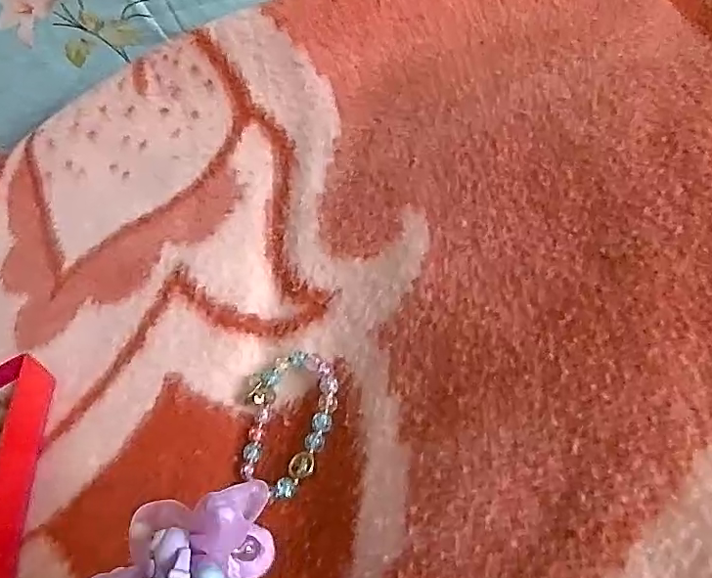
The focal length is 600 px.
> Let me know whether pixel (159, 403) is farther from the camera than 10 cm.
yes
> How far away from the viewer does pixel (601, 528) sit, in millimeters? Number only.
154
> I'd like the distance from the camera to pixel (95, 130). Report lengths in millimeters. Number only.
448
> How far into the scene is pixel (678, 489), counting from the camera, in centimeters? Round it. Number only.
15
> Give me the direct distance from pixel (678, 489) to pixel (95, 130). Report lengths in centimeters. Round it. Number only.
46
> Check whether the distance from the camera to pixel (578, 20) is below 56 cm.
yes
